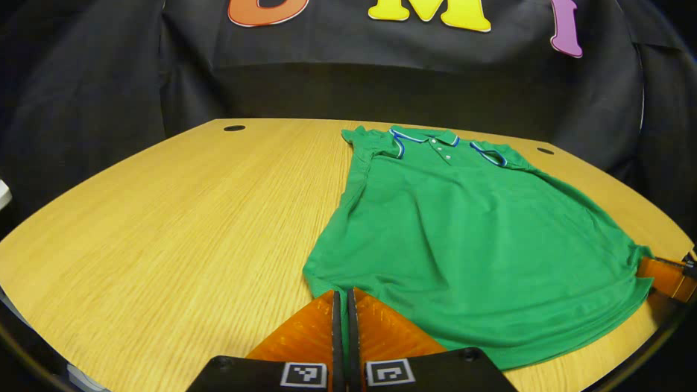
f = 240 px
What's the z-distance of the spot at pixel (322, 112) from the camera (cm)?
Estimated at 60.4 cm.
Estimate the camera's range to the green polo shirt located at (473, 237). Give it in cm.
20.1 cm from the camera.
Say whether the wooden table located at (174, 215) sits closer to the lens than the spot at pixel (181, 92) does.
Yes
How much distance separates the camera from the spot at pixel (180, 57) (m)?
That's 0.500 m.
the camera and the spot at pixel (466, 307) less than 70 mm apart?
No
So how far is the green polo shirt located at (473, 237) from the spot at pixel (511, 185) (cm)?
Straight line: 17.9 cm.
